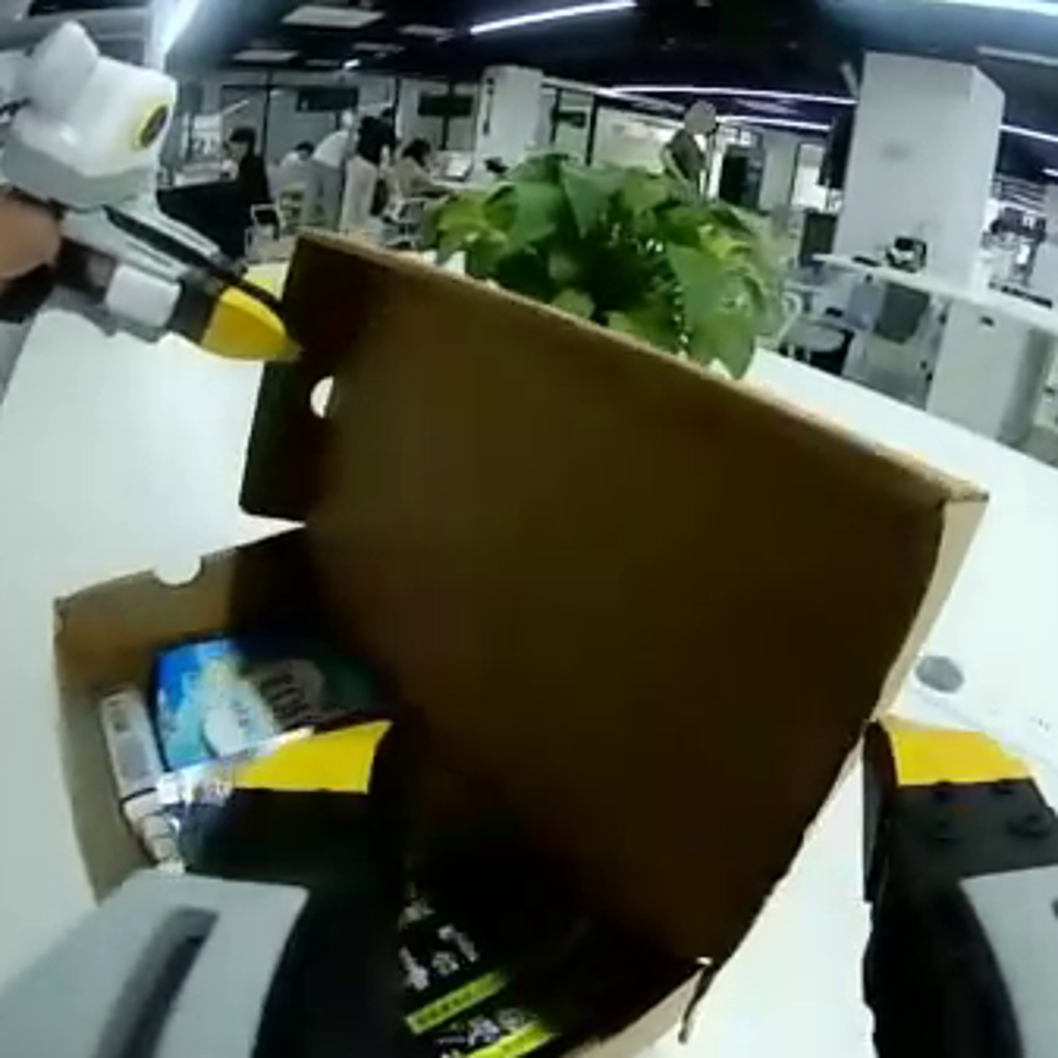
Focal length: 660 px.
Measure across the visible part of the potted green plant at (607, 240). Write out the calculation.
Physical size ≈ 33.1 cm
Endpoints: (479, 192), (779, 305)
Size in pixels = √((779 − 479)² + (305 − 192)²) = 321 px
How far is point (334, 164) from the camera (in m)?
5.128
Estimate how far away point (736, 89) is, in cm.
540.3
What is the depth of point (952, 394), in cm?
281.7
